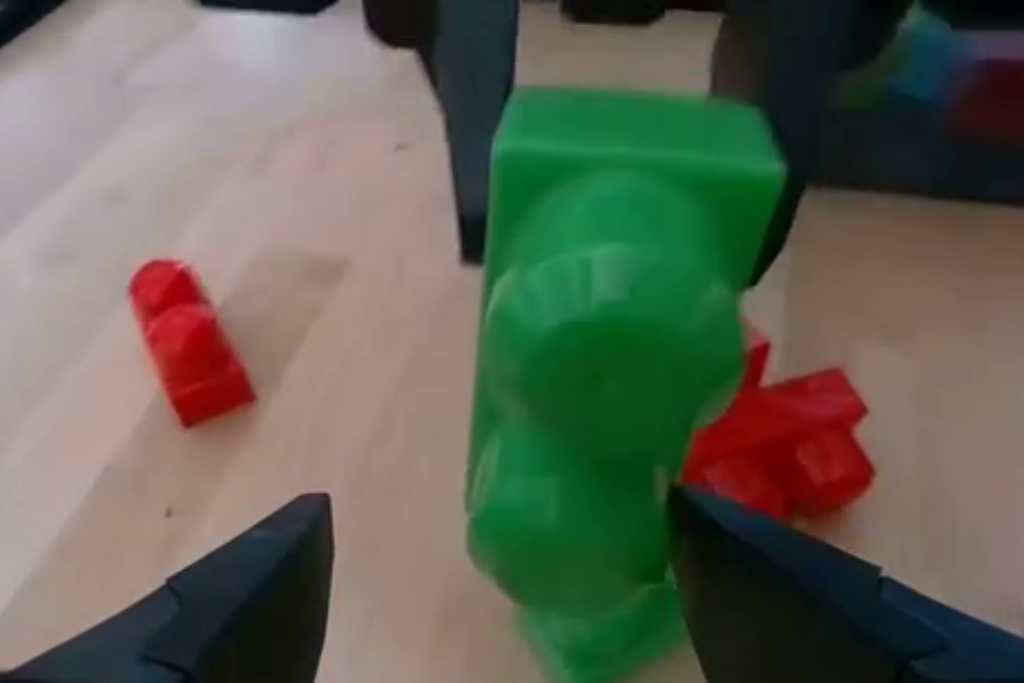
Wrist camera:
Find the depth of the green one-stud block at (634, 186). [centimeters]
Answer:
Roughly 7.6 cm.
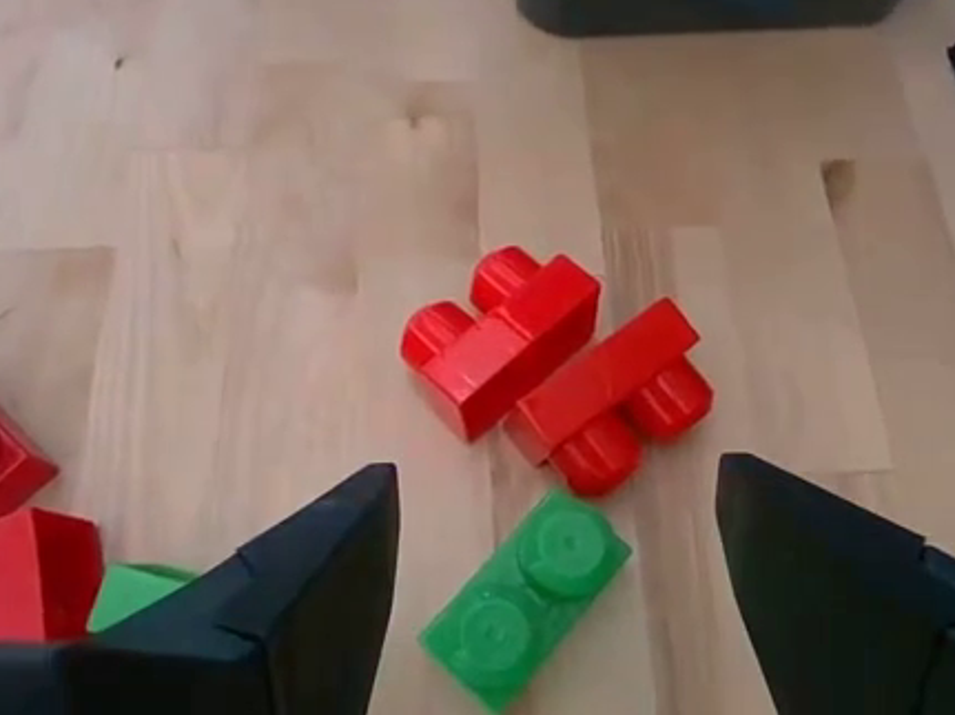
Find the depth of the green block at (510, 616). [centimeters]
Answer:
Roughly 18.9 cm.
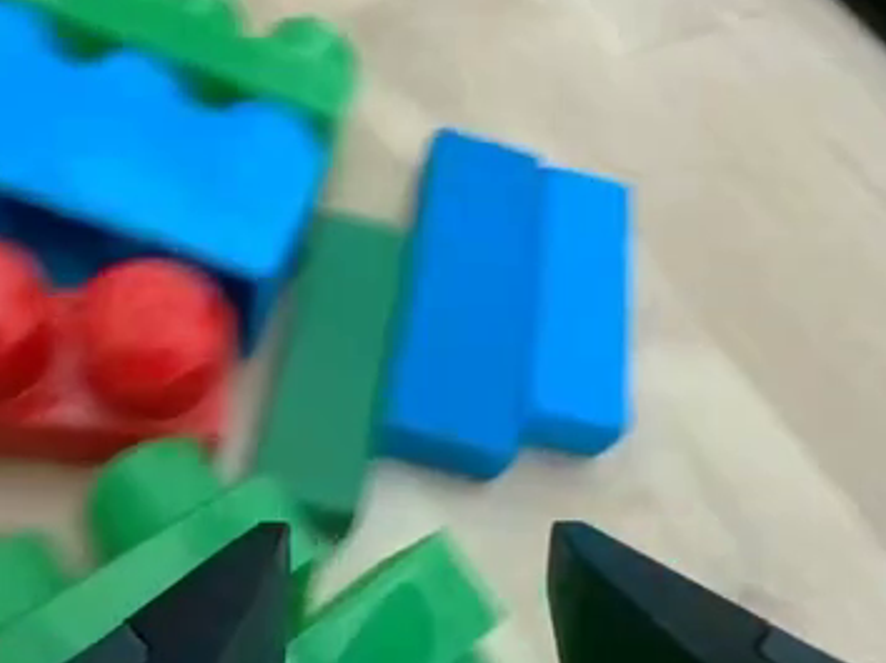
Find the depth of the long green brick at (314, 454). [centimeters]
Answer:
Roughly 16.3 cm.
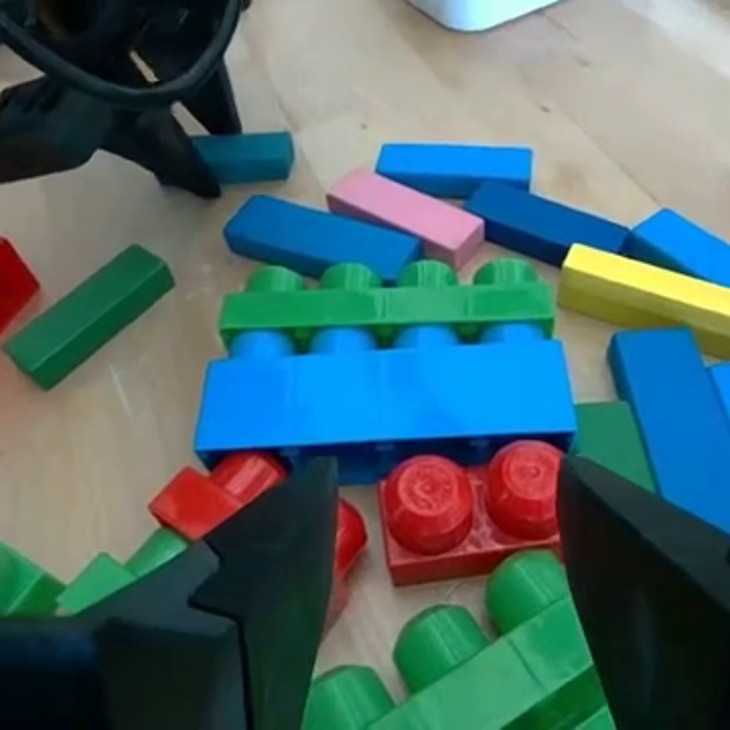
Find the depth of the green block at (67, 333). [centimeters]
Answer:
Roughly 27.7 cm.
